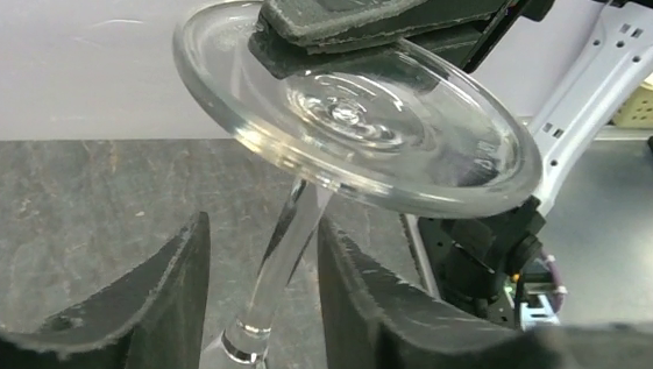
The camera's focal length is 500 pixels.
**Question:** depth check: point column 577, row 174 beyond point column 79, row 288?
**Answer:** Yes

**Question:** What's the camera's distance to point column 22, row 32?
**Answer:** Looks like 61.6 cm.

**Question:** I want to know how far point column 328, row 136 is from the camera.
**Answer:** 8.2 cm from the camera.

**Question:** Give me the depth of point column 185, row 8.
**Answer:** It's 62.9 cm away.

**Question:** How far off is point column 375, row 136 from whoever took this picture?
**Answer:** Its depth is about 8.8 cm.

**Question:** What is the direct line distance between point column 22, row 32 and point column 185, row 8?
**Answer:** Somewhere around 22.1 cm.

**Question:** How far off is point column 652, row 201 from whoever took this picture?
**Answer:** Approximately 72.8 cm.

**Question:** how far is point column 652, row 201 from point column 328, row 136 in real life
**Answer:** Straight line: 78.1 cm.

